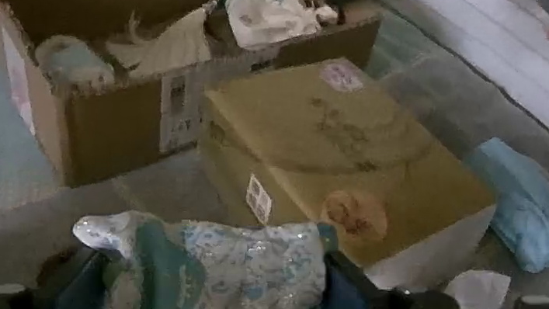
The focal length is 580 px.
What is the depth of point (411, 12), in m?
0.52
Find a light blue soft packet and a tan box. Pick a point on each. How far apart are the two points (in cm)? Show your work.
Light blue soft packet: at (536, 221), depth: about 28.4 cm
Tan box: at (307, 140), depth: about 27.2 cm
Offset across the image: about 14.4 cm
Depth offset = 28.4 - 27.2 = 1.2 cm
Distance = sqrt(offset across the image^2 + depth offset^2) = sqrt(14.4^2 + 1.2^2) = 14.4 cm
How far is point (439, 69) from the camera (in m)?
0.43
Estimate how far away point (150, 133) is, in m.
0.32
